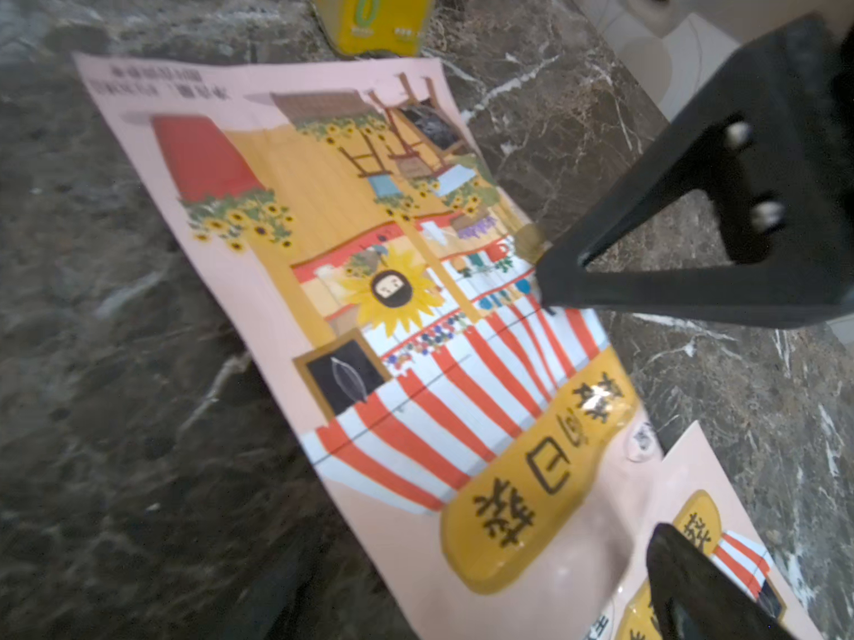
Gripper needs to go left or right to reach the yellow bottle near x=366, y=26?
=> left
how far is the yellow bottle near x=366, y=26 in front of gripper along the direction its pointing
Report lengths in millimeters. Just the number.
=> 129
